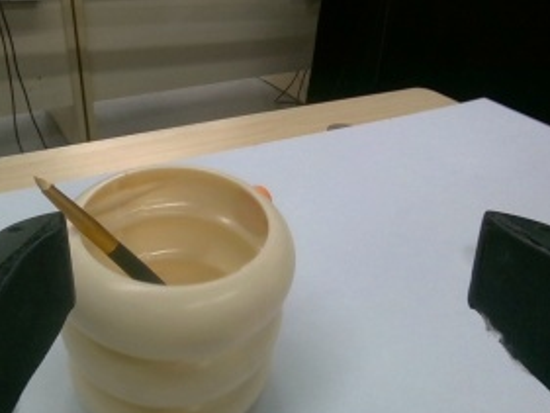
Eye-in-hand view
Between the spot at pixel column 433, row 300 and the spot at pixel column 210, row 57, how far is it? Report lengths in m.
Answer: 1.512m
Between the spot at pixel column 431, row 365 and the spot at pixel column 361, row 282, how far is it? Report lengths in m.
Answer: 0.067m
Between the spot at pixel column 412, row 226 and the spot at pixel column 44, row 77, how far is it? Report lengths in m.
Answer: 1.288m
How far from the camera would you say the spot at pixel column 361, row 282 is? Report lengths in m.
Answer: 0.303m
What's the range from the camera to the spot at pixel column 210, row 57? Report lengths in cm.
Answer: 162.1cm
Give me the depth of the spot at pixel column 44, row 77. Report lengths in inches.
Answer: 49.2in
